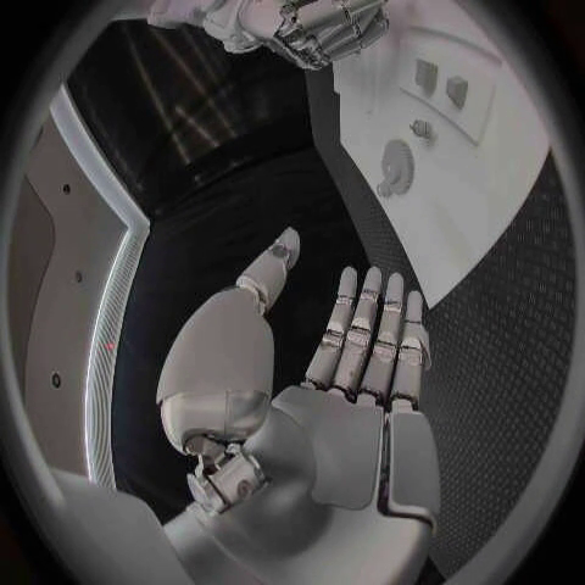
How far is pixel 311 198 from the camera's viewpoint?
3.828 ft

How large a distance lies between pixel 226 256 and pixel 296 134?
1.17 metres

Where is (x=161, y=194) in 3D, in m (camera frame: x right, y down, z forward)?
(-1.513, -0.879, 1.395)

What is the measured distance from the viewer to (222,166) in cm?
143.3

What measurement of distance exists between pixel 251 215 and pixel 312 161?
0.75 m

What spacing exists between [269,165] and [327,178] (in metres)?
0.63

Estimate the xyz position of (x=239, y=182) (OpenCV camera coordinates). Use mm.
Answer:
(-536, -848, 1430)

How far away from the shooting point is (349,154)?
0.34 m

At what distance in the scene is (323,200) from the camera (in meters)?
1.14

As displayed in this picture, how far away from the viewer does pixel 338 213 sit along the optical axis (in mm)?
1037

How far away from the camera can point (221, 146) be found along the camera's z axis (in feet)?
4.19

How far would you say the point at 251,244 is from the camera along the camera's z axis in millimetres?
1064

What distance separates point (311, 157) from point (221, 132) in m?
0.89

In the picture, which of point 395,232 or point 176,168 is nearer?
point 395,232

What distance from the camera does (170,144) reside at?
42.37 inches

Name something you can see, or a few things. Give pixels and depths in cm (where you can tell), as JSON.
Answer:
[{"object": "disc", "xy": [395, 166], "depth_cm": 16.7}, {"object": "board", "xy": [488, 207]}]

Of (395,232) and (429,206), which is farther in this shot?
(395,232)

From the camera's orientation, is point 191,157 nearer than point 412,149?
No
